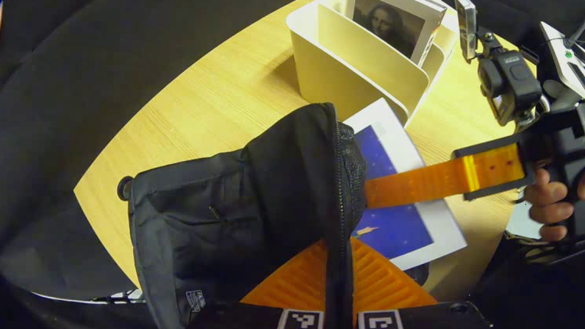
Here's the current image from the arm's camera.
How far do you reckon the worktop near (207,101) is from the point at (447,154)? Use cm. Around 52.9 centimetres.
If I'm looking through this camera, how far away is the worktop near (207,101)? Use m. The depth is 0.518 metres.
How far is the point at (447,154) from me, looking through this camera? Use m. Looks like 0.436 metres.
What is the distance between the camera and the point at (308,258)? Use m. That's 0.115 metres.
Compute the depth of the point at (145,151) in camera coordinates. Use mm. 484 millimetres, roughly.
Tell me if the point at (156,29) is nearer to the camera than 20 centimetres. Nope
